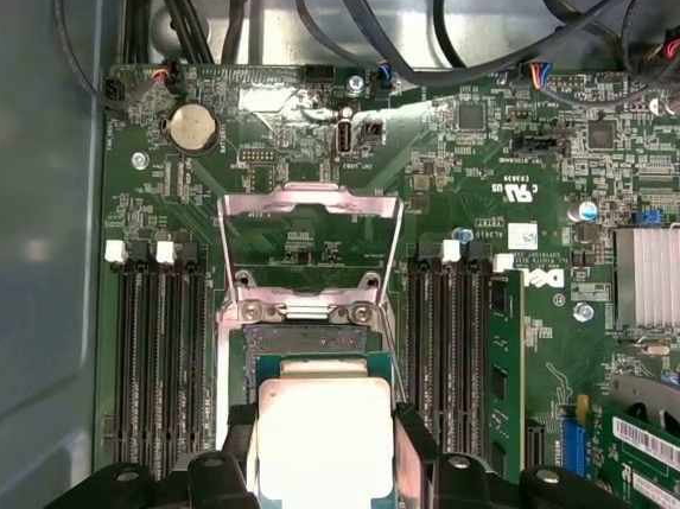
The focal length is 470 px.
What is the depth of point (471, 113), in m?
0.21
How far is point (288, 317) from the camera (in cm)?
19.8
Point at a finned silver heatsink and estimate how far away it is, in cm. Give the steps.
Location: (647, 250)
Edge pixels: (647, 229), (647, 328)
Apparent size = 328 - 229 = 99 px
Physical size ~ 4.1 cm
Distance = focal length * physical size / apparent size = 470 * 4.1 / 99 = 19.5 cm
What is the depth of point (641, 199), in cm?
20.7
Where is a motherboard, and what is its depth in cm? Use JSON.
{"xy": [491, 218], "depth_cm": 20.6}
